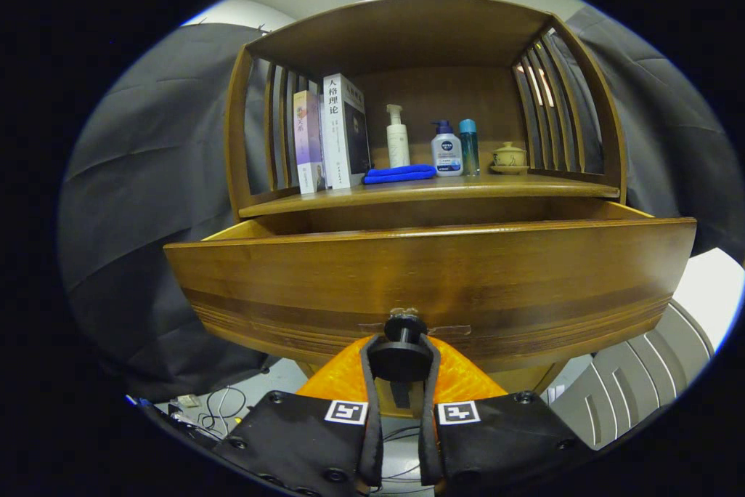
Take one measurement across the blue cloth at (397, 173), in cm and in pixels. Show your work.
Actual size ≈ 13.1 cm
Edges: (365, 176), (436, 170)
Size in pixels = √((436 − 365)² + (176 − 170)²) = 71 px
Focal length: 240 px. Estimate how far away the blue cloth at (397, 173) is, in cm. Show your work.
Distance = focal length × actual size ÷ size in pixels = 240 × 13.1 ÷ 71 = 44.3 cm
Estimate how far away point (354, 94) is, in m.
0.402
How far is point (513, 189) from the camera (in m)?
0.241
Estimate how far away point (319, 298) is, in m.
0.151
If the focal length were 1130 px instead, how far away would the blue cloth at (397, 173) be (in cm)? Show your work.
Distance = focal length × actual size ÷ size in pixels = 1130 × 13.1 ÷ 71 = 208.5 cm
